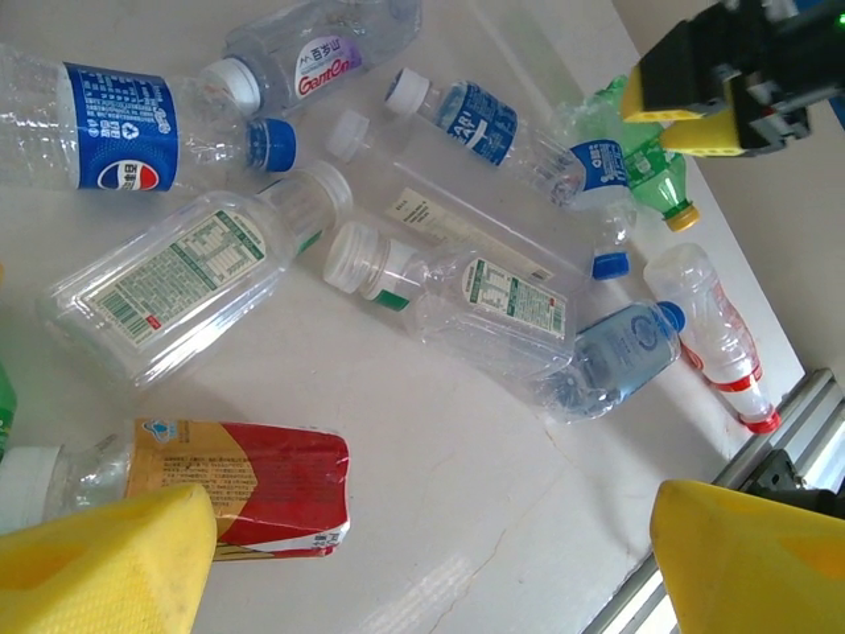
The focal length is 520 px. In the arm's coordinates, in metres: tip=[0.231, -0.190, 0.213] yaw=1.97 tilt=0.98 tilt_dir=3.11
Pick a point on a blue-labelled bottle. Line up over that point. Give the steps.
Blue-labelled bottle: at (83, 126)
Going straight down, the gripper lands at: (243, 527)
Offset right in the picture ≈ -0.089 m
Offset up in the picture ≈ 0.161 m
Picture right, in the arm's axes = (cos(yaw), sin(yaw)) = (cos(1.97), sin(1.97)) = (-0.389, 0.921)
Picture up, in the arm's axes = (-sin(yaw), cos(yaw)) = (-0.921, -0.389)
Move = offset right × picture right + offset up × picture up = -0.089 × (-0.389, 0.921) + 0.161 × (-0.921, -0.389) = (-0.114, -0.145) m
Target = tip + move = (0.231, -0.190) + (-0.114, -0.145) = (0.117, -0.335) m
Length of the move = √((-0.114)² + (-0.145)²) = 0.184 m
Lined up to begin with (within 0.02 m)? 0.184 ≥ 0.02, so no
